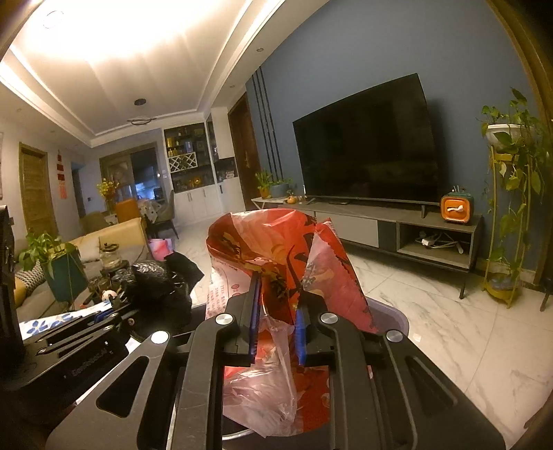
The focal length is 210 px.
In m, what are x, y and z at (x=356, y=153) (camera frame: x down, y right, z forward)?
(-0.576, 0.623, 1.513)

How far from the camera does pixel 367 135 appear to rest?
135.5 centimetres

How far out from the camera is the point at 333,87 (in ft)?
5.222

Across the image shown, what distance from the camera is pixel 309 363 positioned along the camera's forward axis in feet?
0.216

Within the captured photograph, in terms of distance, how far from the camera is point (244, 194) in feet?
14.469

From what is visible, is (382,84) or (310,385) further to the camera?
(382,84)

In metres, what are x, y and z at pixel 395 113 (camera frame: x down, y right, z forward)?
(-0.735, 0.770, 1.076)

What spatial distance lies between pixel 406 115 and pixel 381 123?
22.0 centimetres

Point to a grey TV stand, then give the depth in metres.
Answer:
(387,222), 1.178 metres

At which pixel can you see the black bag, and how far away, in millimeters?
[159, 287], 130 millimeters

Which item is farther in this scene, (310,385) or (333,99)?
(333,99)

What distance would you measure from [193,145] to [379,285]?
4726 millimetres

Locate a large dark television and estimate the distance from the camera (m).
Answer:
(366, 152), 1.420 m

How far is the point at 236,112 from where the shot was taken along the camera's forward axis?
147.87 inches

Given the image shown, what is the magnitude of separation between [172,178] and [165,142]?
34.65 inches

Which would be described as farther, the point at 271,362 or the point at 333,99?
the point at 333,99

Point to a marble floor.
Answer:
(449, 322)

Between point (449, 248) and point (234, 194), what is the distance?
412.3cm

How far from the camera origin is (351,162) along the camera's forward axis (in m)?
1.586

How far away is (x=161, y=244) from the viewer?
198.0 centimetres

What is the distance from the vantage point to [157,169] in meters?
4.206
